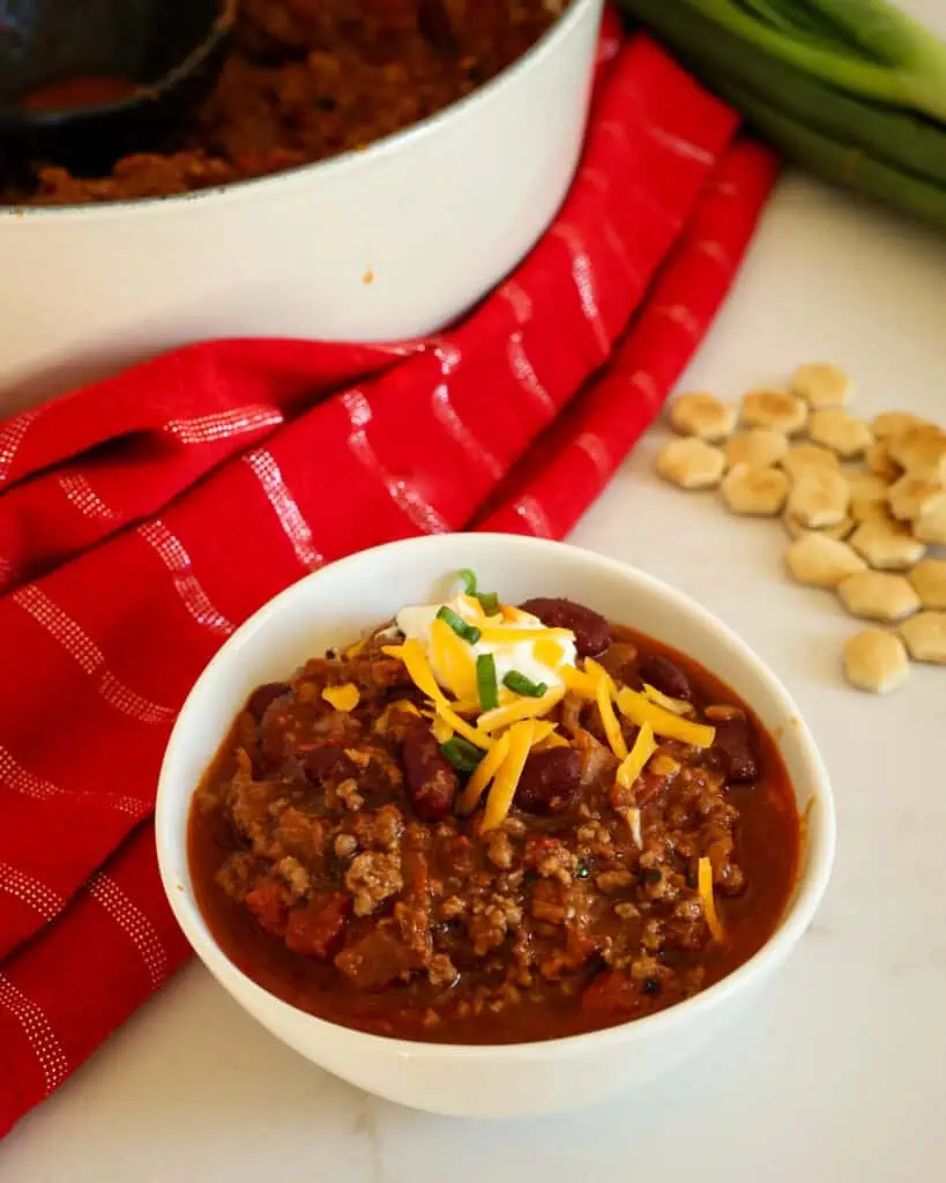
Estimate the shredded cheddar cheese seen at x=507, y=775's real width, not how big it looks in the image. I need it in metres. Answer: 0.004 m
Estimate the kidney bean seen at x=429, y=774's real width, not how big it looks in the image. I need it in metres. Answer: 0.010 m
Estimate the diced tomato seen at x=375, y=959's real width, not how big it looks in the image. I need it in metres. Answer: 0.014 m
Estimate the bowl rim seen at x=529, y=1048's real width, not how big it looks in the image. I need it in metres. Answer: 0.134 m
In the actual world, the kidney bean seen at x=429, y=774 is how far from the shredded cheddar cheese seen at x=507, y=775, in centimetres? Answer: 1.6 cm
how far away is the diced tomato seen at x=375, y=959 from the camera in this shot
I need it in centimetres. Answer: 38.2 cm
